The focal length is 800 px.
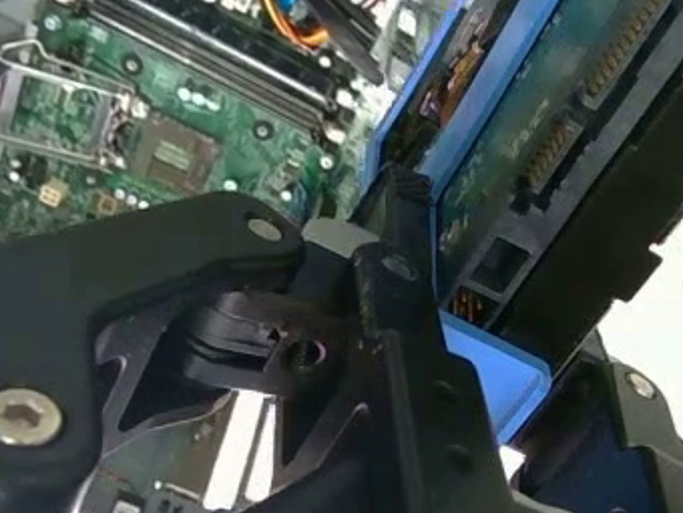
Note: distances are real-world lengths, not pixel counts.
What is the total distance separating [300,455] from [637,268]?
2.27 inches

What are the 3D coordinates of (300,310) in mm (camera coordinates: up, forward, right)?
(-8, 113, -6)

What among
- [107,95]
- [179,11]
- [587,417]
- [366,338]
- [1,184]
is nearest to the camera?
[366,338]

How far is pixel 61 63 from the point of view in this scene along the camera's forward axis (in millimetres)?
426

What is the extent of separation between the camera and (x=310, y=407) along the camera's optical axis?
0.347ft

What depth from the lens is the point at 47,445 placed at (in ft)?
0.219

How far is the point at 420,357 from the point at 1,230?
45.6cm

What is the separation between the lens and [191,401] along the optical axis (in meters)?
0.109

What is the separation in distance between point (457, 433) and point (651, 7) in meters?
0.064

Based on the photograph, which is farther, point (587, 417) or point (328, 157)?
point (328, 157)

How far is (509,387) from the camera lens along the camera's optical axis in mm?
121

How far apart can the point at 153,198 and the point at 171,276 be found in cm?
39.1

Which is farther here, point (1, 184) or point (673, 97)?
point (1, 184)

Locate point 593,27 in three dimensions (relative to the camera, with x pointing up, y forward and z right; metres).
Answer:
(0.033, 0.113, 0.036)

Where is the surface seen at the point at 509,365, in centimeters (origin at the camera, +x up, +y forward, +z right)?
(-1.6, 11.8, 2.5)

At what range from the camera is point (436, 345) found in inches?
3.83

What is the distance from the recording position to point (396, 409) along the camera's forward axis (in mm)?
82

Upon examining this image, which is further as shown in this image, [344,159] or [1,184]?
[1,184]

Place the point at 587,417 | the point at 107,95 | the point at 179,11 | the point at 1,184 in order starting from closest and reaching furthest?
the point at 587,417 → the point at 179,11 → the point at 107,95 → the point at 1,184

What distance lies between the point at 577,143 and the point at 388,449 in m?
0.058

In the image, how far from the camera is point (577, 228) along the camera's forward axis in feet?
0.384

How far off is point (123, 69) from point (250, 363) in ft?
1.179

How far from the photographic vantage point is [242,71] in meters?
0.425
